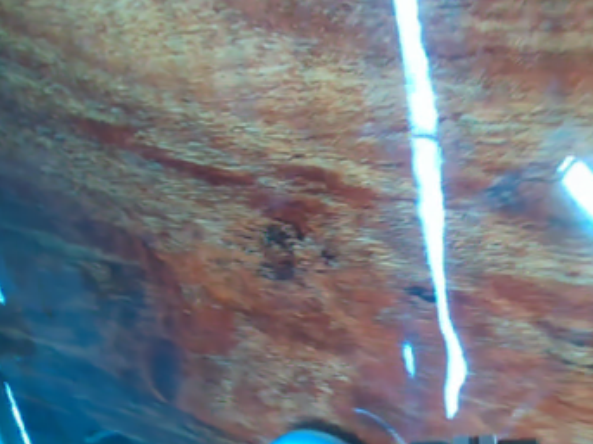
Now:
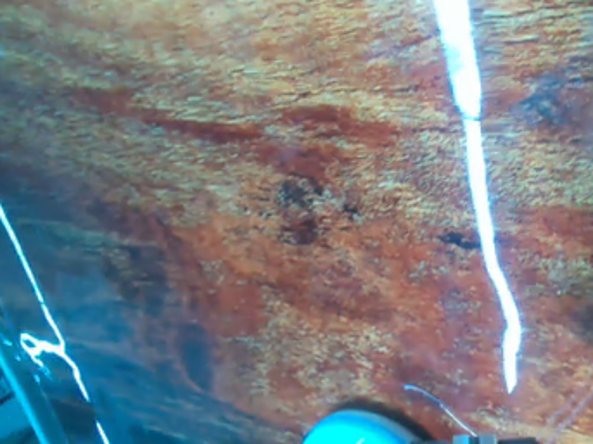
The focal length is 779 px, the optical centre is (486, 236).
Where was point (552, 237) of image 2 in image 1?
[501, 300]
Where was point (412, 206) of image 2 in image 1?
[383, 260]
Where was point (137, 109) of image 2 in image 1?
[138, 145]
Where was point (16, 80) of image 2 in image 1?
[20, 101]
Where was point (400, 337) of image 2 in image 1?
[360, 369]
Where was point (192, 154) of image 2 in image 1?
[186, 190]
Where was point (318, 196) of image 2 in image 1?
[300, 241]
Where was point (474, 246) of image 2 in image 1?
[433, 299]
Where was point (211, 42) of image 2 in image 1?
[218, 100]
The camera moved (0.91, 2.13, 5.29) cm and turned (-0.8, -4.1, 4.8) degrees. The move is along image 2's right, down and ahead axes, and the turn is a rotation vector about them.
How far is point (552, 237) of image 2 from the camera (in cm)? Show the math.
Same point in image 1: (501, 300)
Lens distortion: small
With the camera's turn undone = (501, 300) rotated by (0.8, 4.1, -4.8) degrees = (562, 285)
Shift in y = 285 - 237 = 48 px
Pixels from centre = 285 - 236 = 49 px
Depth = (focal length * move down - pixels from centre * move ahead) / shift = (779 * 2.13 - 49 * 5.29) / 48 = (1659.27 - 259.21) / 48 = 1400.06 / 48 = 29.2 cm
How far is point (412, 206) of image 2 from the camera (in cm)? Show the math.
Same point in image 1: (383, 260)
Lens distortion: small
With the camera's turn undone = (383, 260) rotated by (0.8, 4.1, -4.8) degrees = (441, 255)
Shift in y = 255 - 206 = 49 px
Pixels from centre = 255 - 236 = 19 px
Depth = (focal length * move down - pixels from centre * move ahead) / shift = (779 * 2.13 - 19 * 5.29) / 49 = (1659.27 - 100.51) / 49 = 1558.76 / 49 = 31.8 cm
